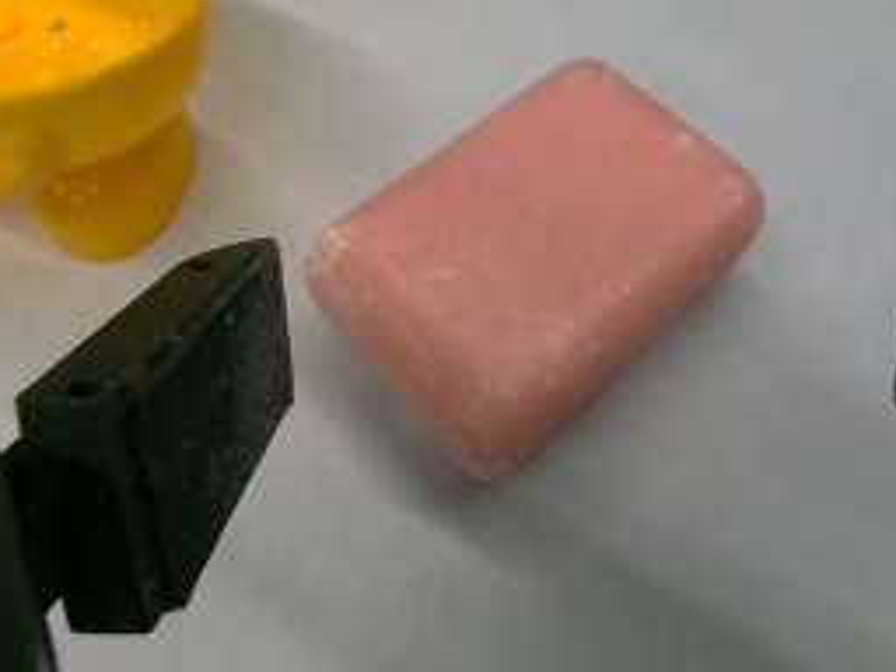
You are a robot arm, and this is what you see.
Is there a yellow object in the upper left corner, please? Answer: Yes, there is.
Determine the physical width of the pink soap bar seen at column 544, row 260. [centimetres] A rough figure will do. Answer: 5
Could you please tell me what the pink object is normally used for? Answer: Washing hands or body
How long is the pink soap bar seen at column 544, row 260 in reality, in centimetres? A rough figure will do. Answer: 7
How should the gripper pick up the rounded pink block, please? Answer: Grip it gently but firmly across its narrower sides, as it may be slippery.
